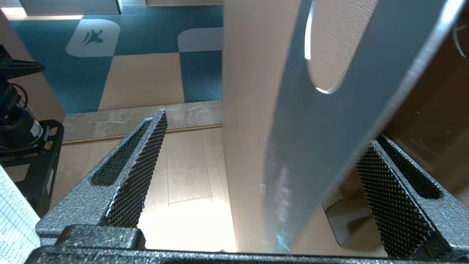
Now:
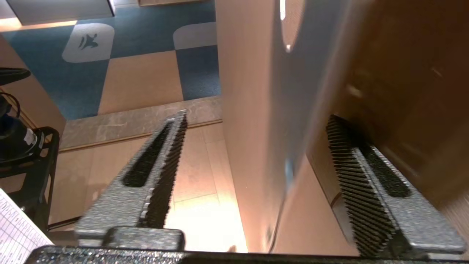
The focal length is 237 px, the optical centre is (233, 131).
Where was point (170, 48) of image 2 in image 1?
[174, 50]
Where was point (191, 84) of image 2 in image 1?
[192, 86]
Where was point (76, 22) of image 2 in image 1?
[82, 16]
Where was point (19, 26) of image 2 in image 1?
[25, 16]
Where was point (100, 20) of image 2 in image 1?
[106, 17]
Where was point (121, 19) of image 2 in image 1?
[127, 17]
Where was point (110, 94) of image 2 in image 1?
[112, 91]
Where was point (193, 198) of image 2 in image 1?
[188, 200]
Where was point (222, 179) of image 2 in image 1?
[218, 182]
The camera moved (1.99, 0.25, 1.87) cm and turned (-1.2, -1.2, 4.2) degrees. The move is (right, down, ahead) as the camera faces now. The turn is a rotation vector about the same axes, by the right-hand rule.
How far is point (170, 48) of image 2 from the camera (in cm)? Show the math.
In image 1: (174, 50)
Lens distortion: small
With the camera's turn undone = (174, 50) rotated by (1.2, 1.2, -4.2) degrees = (173, 49)
Disparity in x = 173 − 170 = 3 px, too small to triangulate
Depth by eye ≈ 203.2 cm
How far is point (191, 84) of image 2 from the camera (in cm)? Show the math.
In image 1: (192, 86)
Lens distortion: small
With the camera's turn undone = (192, 86) rotated by (1.2, 1.2, -4.2) degrees = (194, 84)
Disparity in x = 194 − 191 = 3 px, too small to triangulate
Depth by eye ≈ 167.9 cm
